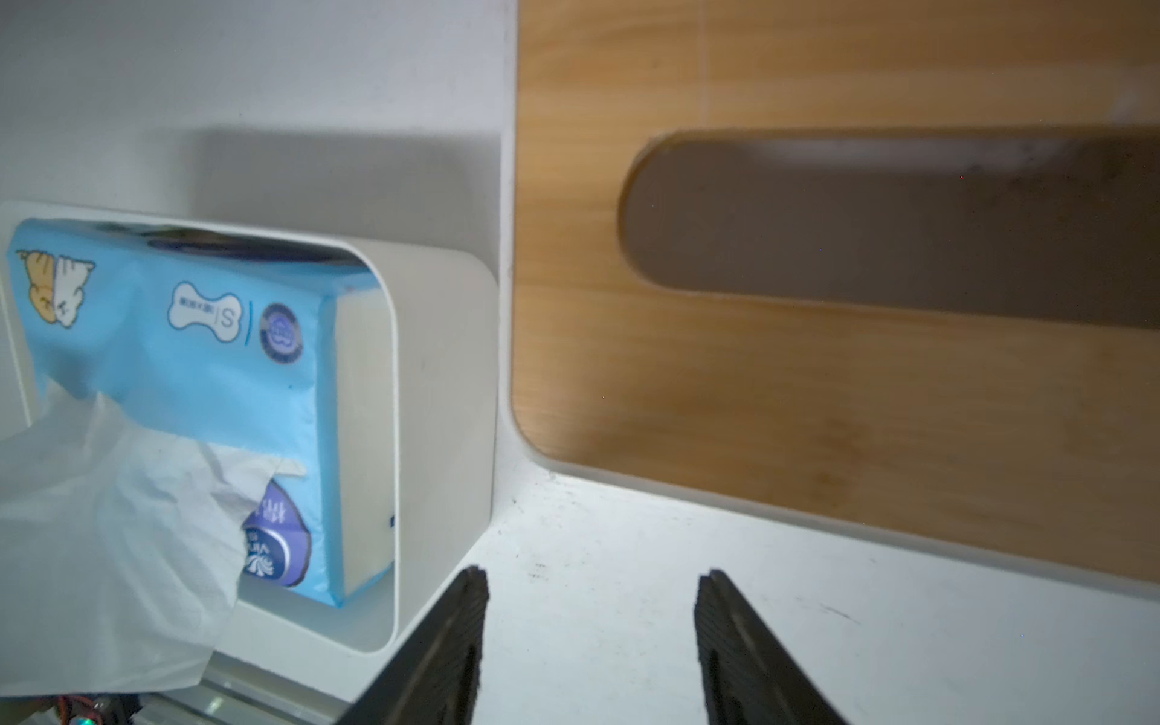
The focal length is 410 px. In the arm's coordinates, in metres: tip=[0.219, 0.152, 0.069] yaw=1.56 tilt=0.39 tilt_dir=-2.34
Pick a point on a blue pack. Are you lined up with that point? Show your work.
Blue pack: at (187, 323)
Going straight down, the gripper lands at: (634, 463)
Gap right in the picture ≈ -0.116 m
Gap up in the picture ≈ 0.054 m
Picture right, in the arm's axes = (cos(yaw), sin(yaw)) = (cos(1.56), sin(1.56)) = (0.011, 1.000)
Picture up, in the arm's axes = (-sin(yaw), cos(yaw)) = (-1.000, 0.011)
Move = gap right * picture right + gap up * picture up = -0.116 * (0.011, 1.000) + 0.054 * (-1.000, 0.011) = (-0.055, -0.115) m
New position = tip + move = (0.219, 0.152) + (-0.055, -0.115) = (0.164, 0.037) m
Distance to move = sqrt((-0.055)^2 + (-0.115)^2) = 0.127 m
Lined up (within 0.02 m)? 0.127 >= 0.02, so no
